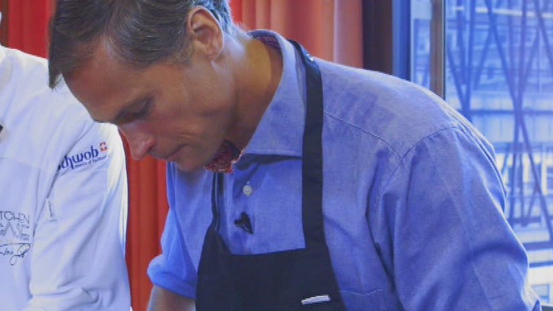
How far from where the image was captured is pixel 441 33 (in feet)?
9.50

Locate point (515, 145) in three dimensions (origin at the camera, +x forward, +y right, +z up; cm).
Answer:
(287, 61, 2)

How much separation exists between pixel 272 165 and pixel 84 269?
515 mm

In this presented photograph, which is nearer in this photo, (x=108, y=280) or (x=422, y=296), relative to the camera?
(x=422, y=296)

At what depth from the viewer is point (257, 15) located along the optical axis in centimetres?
298

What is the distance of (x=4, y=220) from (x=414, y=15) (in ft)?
4.60

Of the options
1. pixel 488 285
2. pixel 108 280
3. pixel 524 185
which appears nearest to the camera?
pixel 488 285

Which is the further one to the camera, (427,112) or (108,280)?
(108,280)

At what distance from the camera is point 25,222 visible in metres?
1.96

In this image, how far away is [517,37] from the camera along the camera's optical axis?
2.87 metres

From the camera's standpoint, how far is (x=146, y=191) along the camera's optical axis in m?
3.43

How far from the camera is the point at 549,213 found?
9.25 feet

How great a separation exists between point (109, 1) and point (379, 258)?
494 millimetres

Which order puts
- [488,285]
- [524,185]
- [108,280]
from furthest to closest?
[524,185]
[108,280]
[488,285]

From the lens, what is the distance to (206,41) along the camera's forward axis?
1441mm

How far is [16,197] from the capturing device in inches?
77.1

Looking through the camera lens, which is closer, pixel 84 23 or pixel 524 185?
pixel 84 23

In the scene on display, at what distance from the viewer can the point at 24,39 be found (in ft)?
12.8

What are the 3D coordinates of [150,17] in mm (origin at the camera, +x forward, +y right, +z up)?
(1380, -162, 177)

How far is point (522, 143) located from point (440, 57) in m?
0.31

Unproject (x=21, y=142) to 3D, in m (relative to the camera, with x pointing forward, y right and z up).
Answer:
(1.98, -0.48, 0.03)

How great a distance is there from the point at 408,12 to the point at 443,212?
5.28ft

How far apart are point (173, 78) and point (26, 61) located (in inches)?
30.7
